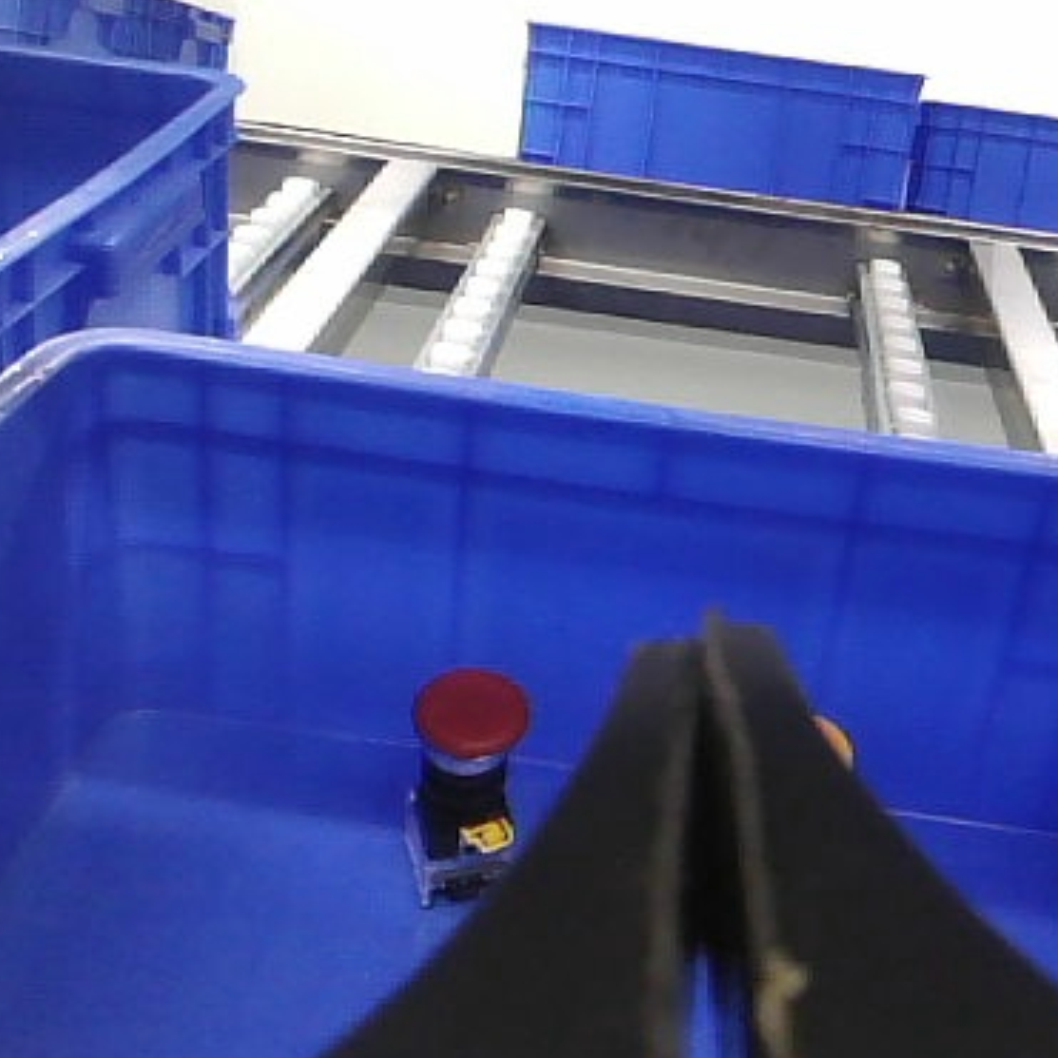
Ignore everything else; how wide is the dark red button? 1.5 inches
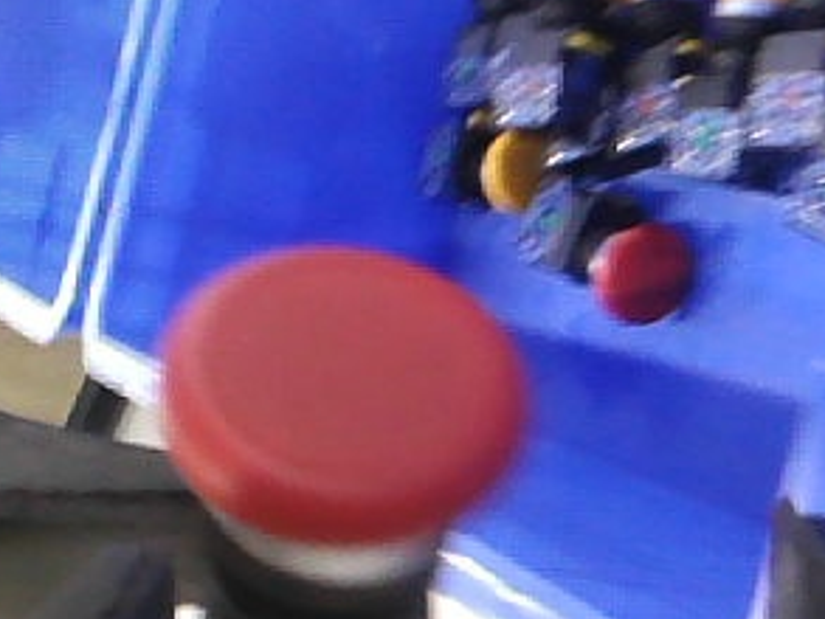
Ignore everything else; how wide is the red button at pixel [342, 386]? 1.4 inches
